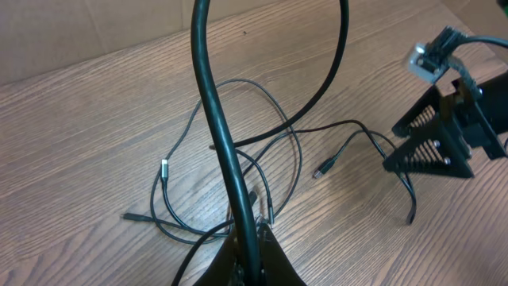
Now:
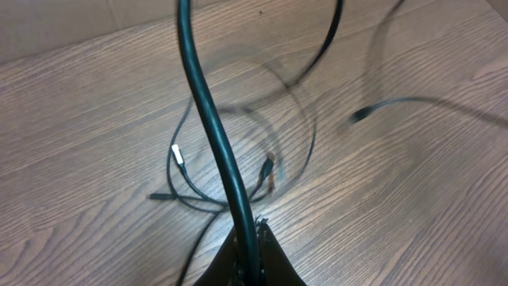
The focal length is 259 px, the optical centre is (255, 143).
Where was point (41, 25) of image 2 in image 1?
[27, 52]
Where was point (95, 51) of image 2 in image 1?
[82, 75]
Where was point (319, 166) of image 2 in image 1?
[307, 180]
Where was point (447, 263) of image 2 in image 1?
[436, 271]
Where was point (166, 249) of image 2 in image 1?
[156, 271]
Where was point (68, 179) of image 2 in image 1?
[55, 205]
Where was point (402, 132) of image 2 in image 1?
[386, 143]
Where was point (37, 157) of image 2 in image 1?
[22, 183]
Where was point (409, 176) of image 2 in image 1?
[394, 186]
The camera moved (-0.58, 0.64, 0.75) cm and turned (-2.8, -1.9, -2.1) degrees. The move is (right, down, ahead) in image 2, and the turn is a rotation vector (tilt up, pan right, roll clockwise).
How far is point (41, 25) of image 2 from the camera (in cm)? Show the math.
Same point in image 1: (27, 52)
Lens distortion: small
Without the rotation = (27, 52) rotated by (2.8, 1.9, 2.1) degrees = (41, 32)
Shift in y = 32 - 25 = 7 px, too small to triangulate
Depth: about 36.1 cm
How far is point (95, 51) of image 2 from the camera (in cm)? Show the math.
Same point in image 1: (82, 75)
Lens distortion: small
Without the rotation = (82, 75) rotated by (2.8, 1.9, 2.1) degrees = (95, 57)
Shift in y = 57 - 51 = 6 px, too small to triangulate
Depth: about 41.1 cm
